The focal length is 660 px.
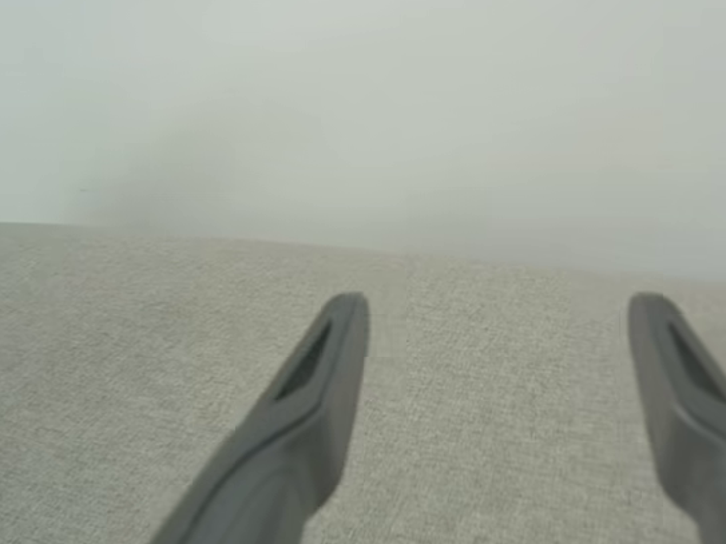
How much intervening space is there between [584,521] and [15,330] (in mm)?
340

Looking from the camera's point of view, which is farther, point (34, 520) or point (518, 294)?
point (518, 294)

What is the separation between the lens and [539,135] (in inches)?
20.79

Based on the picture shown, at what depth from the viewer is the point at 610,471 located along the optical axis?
240 millimetres

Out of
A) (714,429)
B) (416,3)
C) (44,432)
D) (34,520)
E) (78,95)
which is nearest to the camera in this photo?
(714,429)

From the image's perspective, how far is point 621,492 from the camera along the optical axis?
0.230 meters

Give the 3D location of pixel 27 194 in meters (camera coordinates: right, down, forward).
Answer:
(-0.411, -0.097, 0.892)

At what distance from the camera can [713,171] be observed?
475 mm

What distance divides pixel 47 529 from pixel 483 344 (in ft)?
0.650

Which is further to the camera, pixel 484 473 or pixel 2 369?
pixel 2 369

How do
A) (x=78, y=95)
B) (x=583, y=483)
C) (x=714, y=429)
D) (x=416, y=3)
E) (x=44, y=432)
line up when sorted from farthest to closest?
(x=78, y=95) > (x=416, y=3) > (x=44, y=432) > (x=583, y=483) > (x=714, y=429)

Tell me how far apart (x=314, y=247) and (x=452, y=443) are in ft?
0.754

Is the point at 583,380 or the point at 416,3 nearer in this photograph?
the point at 583,380

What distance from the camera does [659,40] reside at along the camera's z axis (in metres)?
0.448

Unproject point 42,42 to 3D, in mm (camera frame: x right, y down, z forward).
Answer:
(-327, -238, 735)

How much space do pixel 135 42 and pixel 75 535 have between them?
0.532m

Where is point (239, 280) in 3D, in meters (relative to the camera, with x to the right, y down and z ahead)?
(-0.076, 0.005, 0.433)

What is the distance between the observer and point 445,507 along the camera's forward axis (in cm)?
24.0

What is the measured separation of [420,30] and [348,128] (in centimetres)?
12.0

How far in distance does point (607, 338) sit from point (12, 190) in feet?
2.682

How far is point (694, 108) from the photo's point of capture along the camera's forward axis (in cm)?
45.9

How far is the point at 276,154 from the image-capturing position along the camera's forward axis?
670mm

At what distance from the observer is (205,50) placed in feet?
2.112
